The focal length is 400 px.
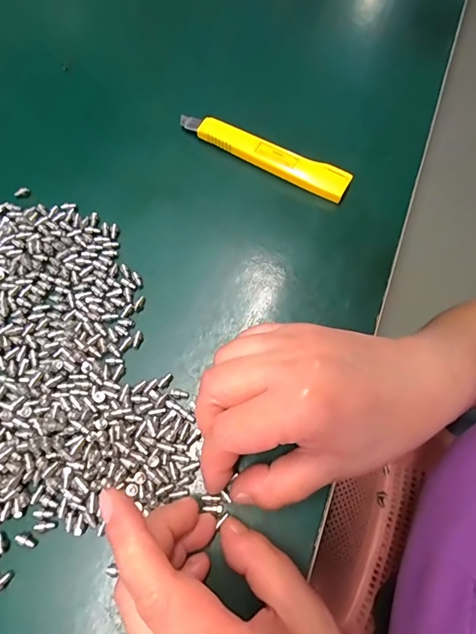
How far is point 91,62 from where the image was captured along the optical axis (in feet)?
1.85

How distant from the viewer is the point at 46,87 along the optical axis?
0.58m

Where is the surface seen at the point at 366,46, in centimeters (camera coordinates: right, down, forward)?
(14.9, -31.3, 46.7)

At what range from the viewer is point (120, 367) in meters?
0.23

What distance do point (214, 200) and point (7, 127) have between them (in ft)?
1.10

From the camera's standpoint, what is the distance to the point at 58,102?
1.972 ft

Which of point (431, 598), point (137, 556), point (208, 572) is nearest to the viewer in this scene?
point (137, 556)

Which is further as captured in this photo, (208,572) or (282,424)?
(208,572)

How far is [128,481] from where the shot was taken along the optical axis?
211mm

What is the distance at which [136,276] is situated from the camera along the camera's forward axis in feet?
0.84

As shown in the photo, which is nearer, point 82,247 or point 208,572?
point 208,572

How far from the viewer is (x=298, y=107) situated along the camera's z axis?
601mm

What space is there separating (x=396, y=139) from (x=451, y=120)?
0.92 m

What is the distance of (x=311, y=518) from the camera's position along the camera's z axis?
0.21 meters

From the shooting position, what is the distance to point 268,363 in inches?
7.52

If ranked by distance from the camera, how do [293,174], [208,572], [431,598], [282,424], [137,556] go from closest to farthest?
[137,556]
[282,424]
[208,572]
[431,598]
[293,174]

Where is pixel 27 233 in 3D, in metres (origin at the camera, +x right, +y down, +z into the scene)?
(-0.138, -0.055, 0.266)

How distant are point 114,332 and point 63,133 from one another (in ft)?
1.79

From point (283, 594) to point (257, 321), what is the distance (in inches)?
5.48

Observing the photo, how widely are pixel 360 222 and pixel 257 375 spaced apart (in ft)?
0.50

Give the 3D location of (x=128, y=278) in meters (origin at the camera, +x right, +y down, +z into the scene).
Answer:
(-0.069, -0.024, 0.256)

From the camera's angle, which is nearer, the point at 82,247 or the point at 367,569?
the point at 82,247

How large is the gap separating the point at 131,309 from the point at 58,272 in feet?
0.18
